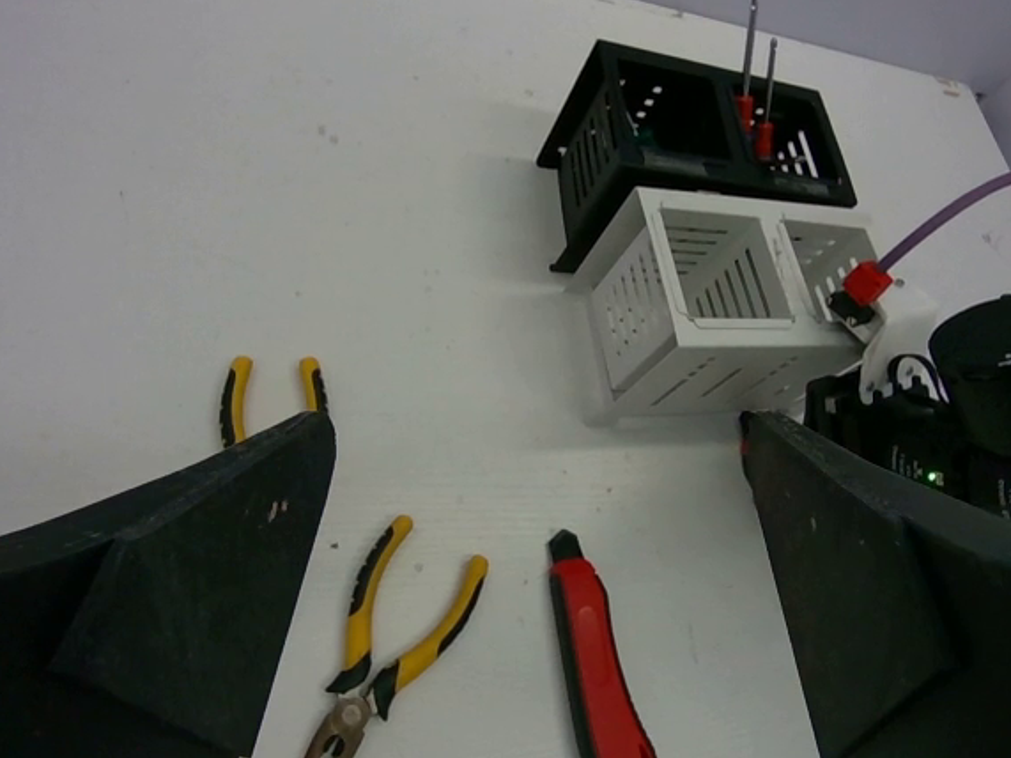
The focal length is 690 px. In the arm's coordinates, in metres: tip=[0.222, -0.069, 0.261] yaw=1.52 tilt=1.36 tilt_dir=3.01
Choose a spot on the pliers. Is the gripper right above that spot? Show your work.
Pliers: at (339, 737)
Going straight down, the gripper lands at: (382, 590)
Gap right in the picture: about -0.015 m
Gap up in the picture: about -0.072 m
Picture right, in the arm's axes = (cos(yaw), sin(yaw)) = (cos(1.52), sin(1.52)) = (0.051, 0.999)
Picture up, in the arm's axes = (-sin(yaw), cos(yaw)) = (-0.999, 0.051)
Move = gap right * picture right + gap up * picture up = -0.015 * (0.051, 0.999) + (-0.072) * (-0.999, 0.051) = (0.071, -0.019) m
Target = tip + move = (0.222, -0.069) + (0.071, -0.019) = (0.293, -0.088) m
Distance to move = sqrt(0.071^2 + (-0.019)^2) = 0.073 m
Lined up (within 0.02 m)? 0.073 >= 0.02, so no
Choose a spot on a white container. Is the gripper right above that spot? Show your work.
White container: at (705, 286)
Going straight down, the gripper lands at: (382, 590)
Gap right in the picture: about 0.178 m
Gap up in the picture: about 0.189 m
Picture right, in the arm's axes = (cos(yaw), sin(yaw)) = (cos(1.52), sin(1.52)) = (0.051, 0.999)
Picture up, in the arm's axes = (-sin(yaw), cos(yaw)) = (-0.999, 0.051)
Move = gap right * picture right + gap up * picture up = 0.178 * (0.051, 0.999) + 0.189 * (-0.999, 0.051) = (-0.180, 0.187) m
Target = tip + move = (0.222, -0.069) + (-0.180, 0.187) = (0.042, 0.118) m
Distance to move = sqrt((-0.180)^2 + 0.187^2) = 0.260 m
Lined up (within 0.02 m)? 0.260 >= 0.02, so no
